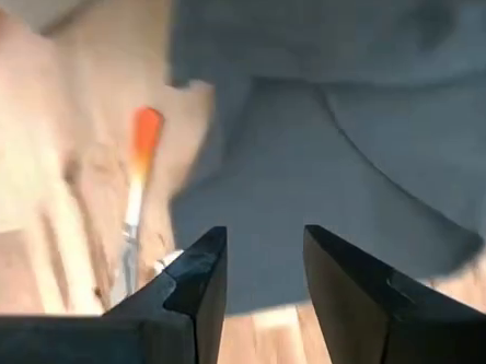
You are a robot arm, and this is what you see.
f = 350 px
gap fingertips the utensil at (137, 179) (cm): 21.7
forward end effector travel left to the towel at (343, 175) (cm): 19.8
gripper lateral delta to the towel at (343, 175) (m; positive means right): +0.087
